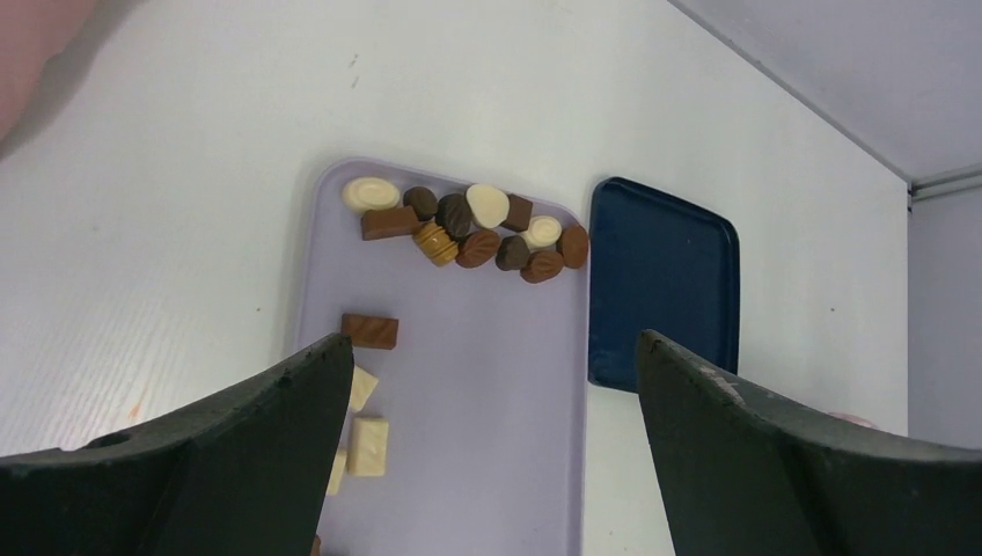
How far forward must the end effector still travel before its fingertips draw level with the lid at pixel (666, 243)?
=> 247 millimeters
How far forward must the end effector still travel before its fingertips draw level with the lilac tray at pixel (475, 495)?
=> 25 millimeters
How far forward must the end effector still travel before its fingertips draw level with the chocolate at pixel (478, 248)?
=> 166 millimeters
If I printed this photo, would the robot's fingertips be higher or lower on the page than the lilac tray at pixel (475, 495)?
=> Higher
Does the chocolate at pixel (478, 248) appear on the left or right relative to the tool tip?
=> Left
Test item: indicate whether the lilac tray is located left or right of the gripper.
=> Left
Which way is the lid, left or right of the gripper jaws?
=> Right
